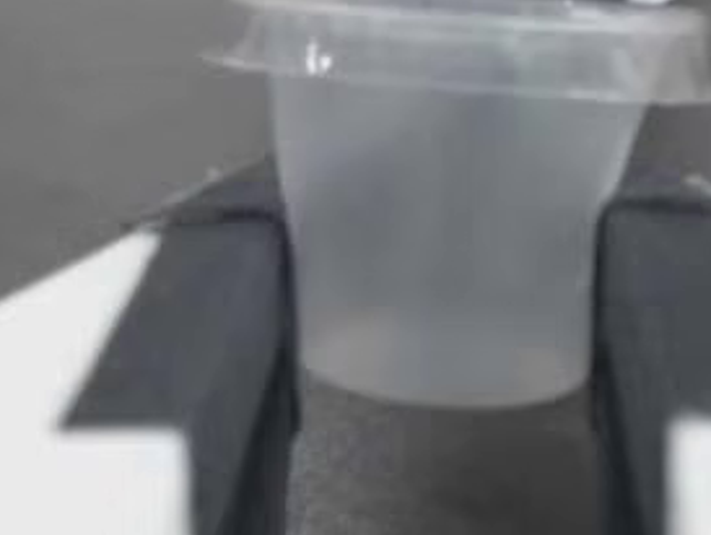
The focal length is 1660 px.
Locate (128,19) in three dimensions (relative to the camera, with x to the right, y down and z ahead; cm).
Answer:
(-6.3, -6.9, 46.4)

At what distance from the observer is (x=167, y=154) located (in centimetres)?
40.8

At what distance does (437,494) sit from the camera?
31.4cm

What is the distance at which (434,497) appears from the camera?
314mm

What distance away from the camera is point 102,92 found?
43.2 cm

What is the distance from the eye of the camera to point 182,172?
1.315 feet

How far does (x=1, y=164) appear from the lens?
15.86 inches

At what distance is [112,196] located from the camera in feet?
1.290

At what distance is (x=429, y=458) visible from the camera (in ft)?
1.057

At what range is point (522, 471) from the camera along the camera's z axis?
12.59 inches
